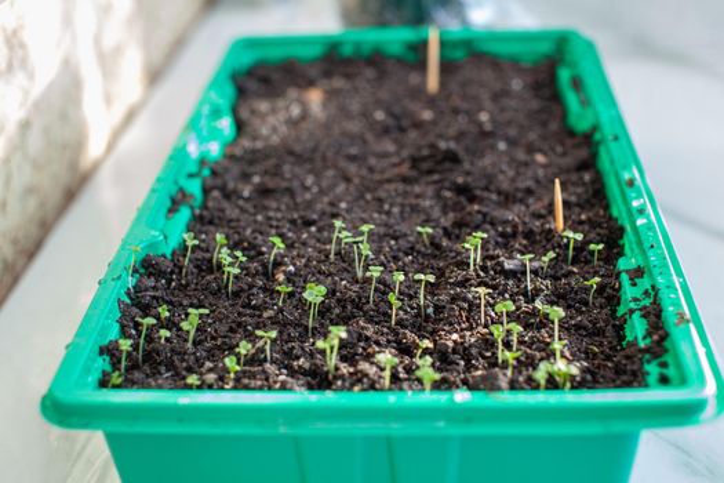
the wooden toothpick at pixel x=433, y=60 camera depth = 75.0 cm
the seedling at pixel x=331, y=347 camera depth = 51.3 cm
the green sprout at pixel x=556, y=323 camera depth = 50.8 cm
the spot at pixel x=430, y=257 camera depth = 58.0 cm
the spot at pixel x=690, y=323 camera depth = 48.8 cm
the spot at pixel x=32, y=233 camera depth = 64.3 cm
